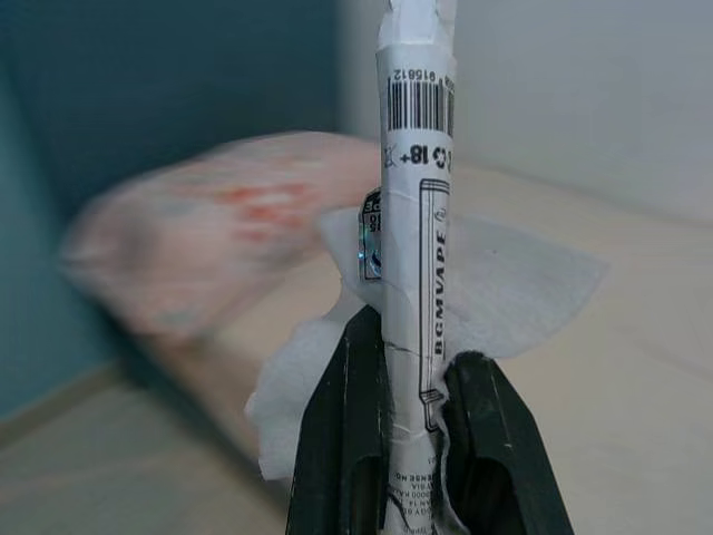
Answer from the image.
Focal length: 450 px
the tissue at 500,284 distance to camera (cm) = 10.1
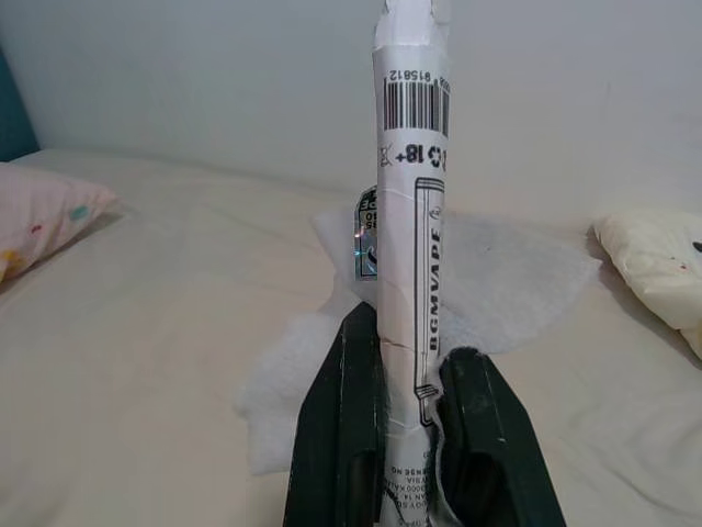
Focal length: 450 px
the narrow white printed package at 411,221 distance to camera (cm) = 7.6
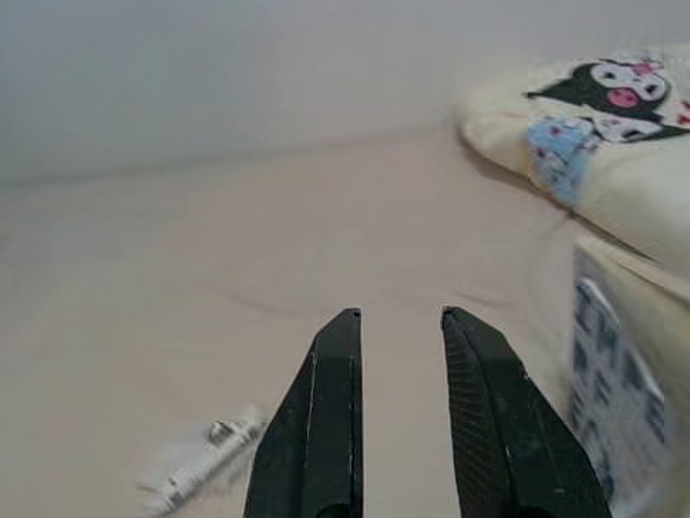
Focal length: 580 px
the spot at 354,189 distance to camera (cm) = 96.5
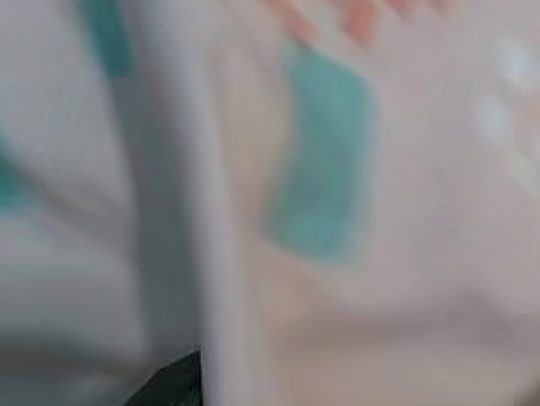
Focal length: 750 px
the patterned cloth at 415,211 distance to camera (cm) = 12.2
